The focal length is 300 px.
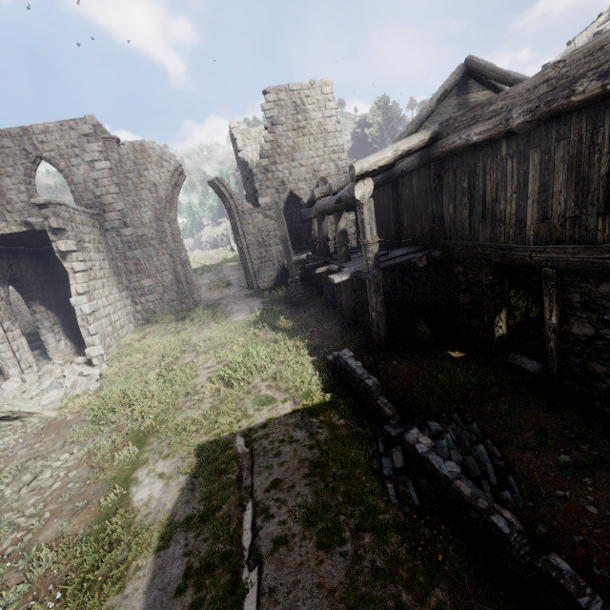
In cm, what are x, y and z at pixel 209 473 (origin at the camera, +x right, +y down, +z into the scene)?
(-177, 310, 562)

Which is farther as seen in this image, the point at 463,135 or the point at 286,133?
the point at 286,133

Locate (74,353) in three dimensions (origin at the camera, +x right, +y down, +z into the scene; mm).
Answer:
(-11309, 2365, 14984)

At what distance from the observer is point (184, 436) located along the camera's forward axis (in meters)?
6.72

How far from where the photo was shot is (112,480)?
6.07m

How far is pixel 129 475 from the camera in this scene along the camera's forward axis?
608cm

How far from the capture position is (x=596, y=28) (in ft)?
55.8

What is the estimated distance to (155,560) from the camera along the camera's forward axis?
14.0 ft

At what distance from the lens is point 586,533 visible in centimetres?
362

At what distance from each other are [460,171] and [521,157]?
59.7 inches

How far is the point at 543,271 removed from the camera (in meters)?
5.64

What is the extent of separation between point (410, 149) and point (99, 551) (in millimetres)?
10027

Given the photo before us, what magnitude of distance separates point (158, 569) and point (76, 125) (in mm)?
19039

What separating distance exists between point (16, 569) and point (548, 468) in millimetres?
8212

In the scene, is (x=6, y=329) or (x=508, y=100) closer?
(x=508, y=100)

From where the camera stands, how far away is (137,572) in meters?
4.12

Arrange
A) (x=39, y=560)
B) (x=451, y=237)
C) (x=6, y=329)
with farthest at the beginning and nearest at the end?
1. (x=6, y=329)
2. (x=451, y=237)
3. (x=39, y=560)

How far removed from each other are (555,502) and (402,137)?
480 inches

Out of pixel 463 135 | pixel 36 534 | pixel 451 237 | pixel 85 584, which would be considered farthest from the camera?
pixel 451 237

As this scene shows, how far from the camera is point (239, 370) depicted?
28.2 ft

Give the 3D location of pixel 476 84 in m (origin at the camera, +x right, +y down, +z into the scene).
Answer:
(6.97, -8.99, 12.42)

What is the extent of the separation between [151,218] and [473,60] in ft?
54.1
